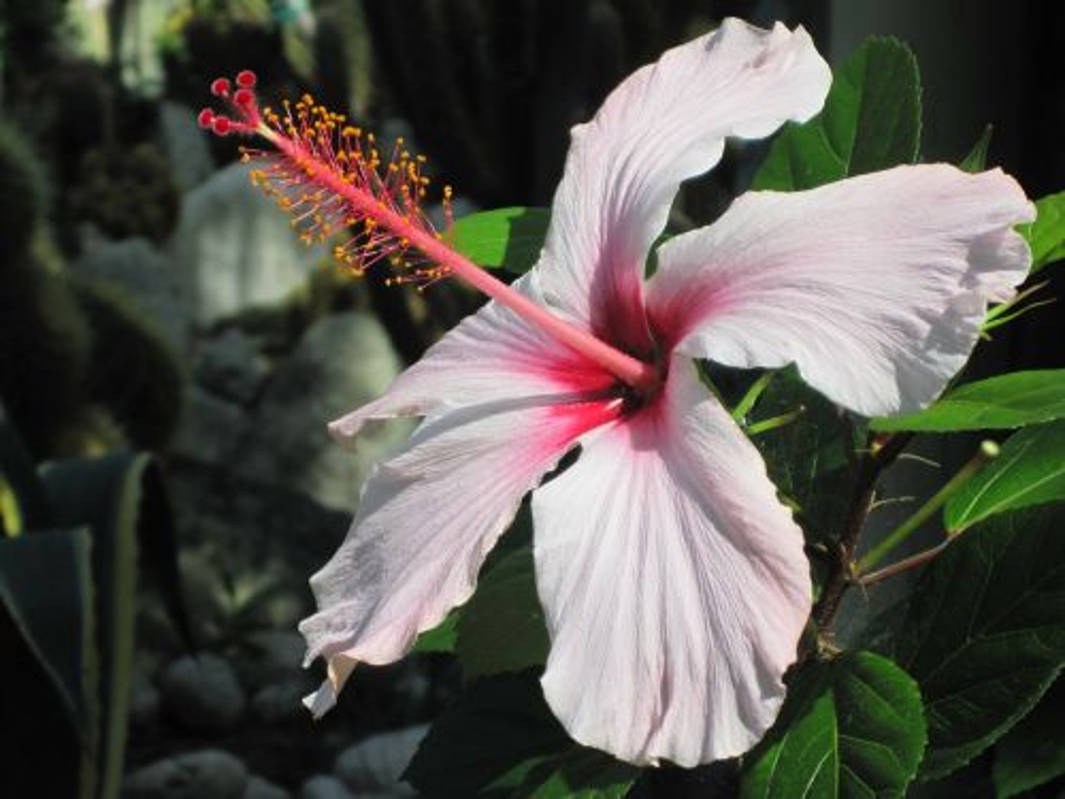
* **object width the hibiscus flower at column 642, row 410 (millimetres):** 125
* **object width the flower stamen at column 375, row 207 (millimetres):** 23
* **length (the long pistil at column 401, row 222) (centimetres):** 10
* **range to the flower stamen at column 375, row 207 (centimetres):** 43
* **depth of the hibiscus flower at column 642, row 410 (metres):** 0.40
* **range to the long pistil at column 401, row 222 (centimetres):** 43
